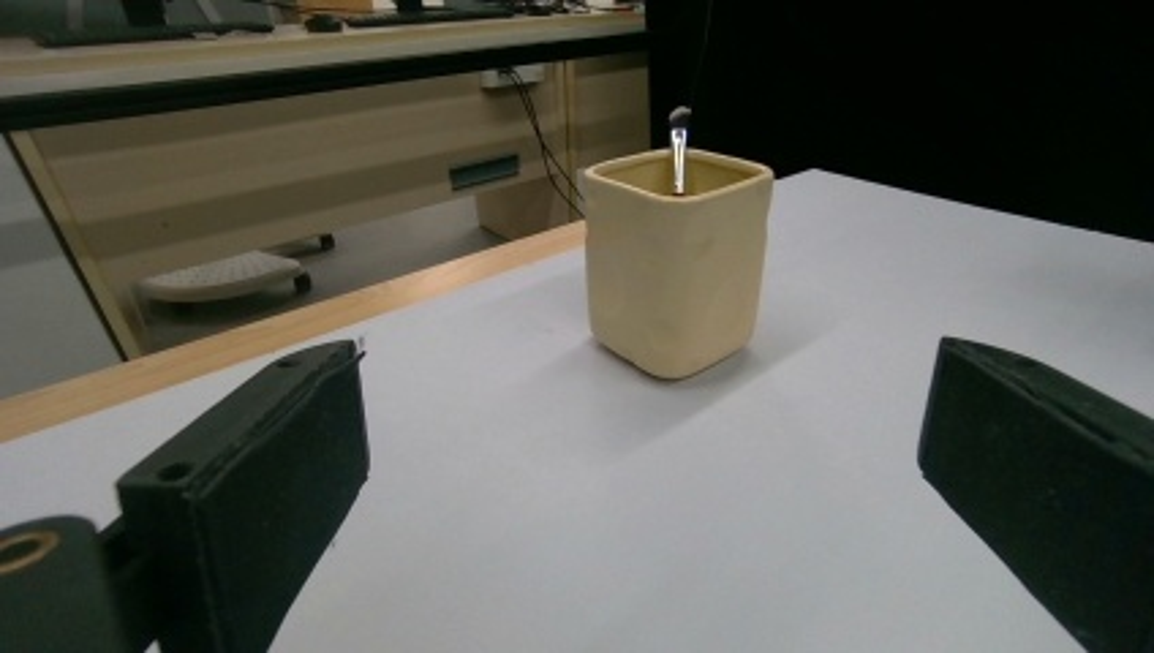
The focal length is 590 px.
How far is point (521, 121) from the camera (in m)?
1.595
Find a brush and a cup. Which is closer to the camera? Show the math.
Brush: at (679, 118), depth ≈ 35.0 cm
Cup: at (676, 246), depth ≈ 28.6 cm
Comparison: 28.6 < 35.0
Closer: cup
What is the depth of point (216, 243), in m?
1.277
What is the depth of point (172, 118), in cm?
113.4
